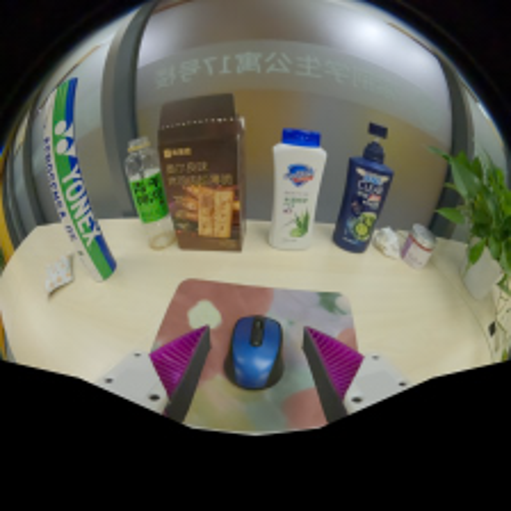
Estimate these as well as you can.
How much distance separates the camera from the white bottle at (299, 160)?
About 250 millimeters.
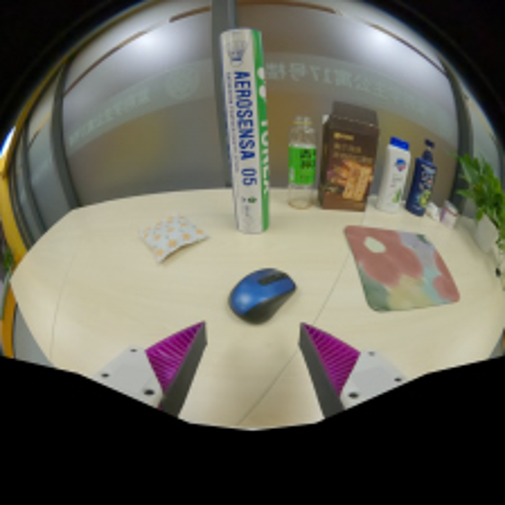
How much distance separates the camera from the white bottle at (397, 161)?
About 332 millimeters.
